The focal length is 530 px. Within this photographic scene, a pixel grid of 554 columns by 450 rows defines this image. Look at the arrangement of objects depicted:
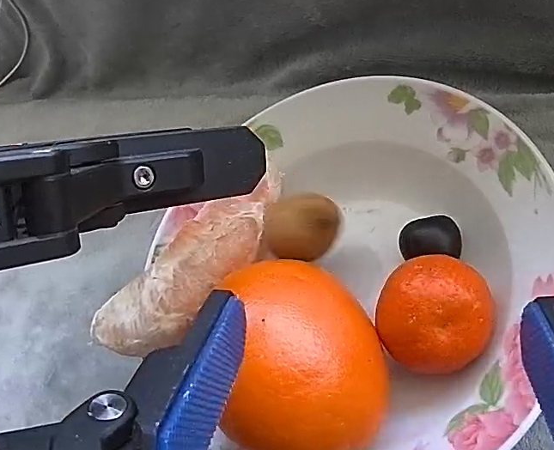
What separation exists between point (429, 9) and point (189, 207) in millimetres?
143

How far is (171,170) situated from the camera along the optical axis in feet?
0.409

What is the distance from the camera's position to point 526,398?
0.143 metres

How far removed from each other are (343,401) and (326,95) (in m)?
0.136

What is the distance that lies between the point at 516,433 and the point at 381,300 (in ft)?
0.207

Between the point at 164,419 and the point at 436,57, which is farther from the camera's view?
the point at 436,57

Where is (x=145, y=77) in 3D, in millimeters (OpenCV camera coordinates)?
(-101, -106, 377)

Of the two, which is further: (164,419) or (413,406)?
(413,406)

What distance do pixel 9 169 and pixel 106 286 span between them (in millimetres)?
219

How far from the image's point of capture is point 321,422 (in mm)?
148

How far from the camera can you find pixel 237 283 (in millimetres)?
177

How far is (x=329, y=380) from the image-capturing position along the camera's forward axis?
15.0 centimetres

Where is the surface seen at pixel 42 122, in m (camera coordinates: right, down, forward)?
(-0.194, -0.077, 0.398)

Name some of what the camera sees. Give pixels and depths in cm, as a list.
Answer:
- peeled pomelo segment [196, 270]: 19.9 cm
- dark chestnut-like fruit [429, 236]: 19.0 cm
- small brown fruit [301, 223]: 20.7 cm
- tangerine [434, 313]: 16.2 cm
- floral white plate [376, 133]: 22.0 cm

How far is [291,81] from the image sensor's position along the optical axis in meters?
0.303

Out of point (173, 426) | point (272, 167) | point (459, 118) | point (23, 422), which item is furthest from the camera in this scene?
point (23, 422)

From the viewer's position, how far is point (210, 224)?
21.3cm

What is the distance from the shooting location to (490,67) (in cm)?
22.8
